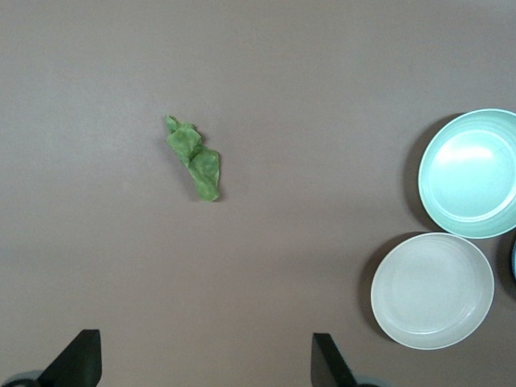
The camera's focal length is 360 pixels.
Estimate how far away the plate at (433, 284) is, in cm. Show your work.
Physical size ~ 19.7 cm
Edges: (388, 335), (476, 247)
Apparent size = sqrt((476 - 388)**2 + (335 - 247)**2) = 124 px
Depth = focal length * physical size / apparent size = 360 * 19.7 / 124 = 57.2 cm
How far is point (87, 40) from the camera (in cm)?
54.5
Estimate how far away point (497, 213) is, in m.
0.57
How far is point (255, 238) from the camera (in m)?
0.59
